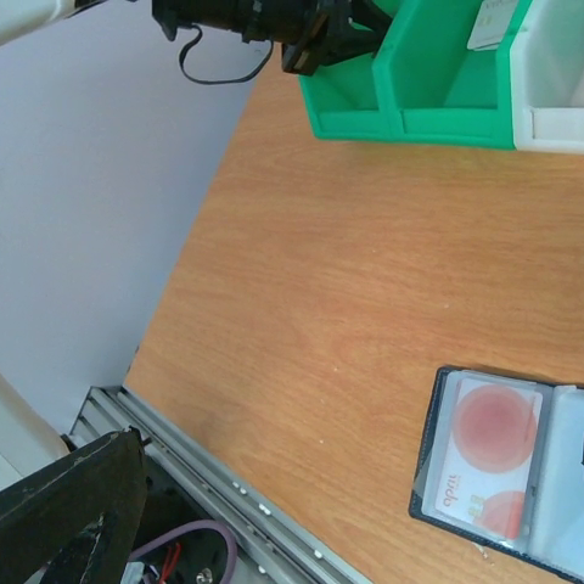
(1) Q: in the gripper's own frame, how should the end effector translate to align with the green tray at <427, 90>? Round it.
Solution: 6 cm to the right; 5 cm up
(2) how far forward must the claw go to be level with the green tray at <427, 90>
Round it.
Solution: 38 cm
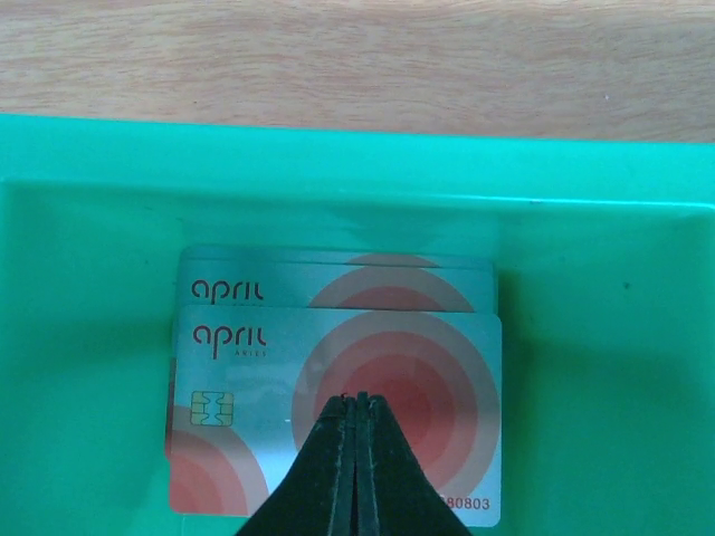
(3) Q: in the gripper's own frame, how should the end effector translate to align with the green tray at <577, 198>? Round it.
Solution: 3 cm to the right; 5 cm up
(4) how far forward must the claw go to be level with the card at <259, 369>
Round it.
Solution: 2 cm
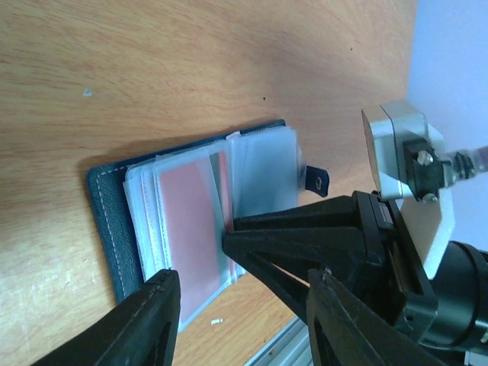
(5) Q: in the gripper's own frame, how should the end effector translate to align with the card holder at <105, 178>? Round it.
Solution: 6 cm to the left; 2 cm up
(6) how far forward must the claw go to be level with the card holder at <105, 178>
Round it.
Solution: 4 cm
